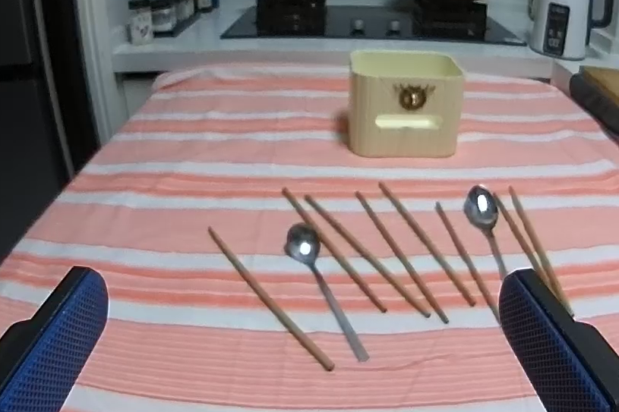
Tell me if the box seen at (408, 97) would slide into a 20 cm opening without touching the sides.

Yep.

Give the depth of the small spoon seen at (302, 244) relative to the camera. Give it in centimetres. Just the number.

47.6

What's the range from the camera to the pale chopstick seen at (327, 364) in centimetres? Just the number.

35.1

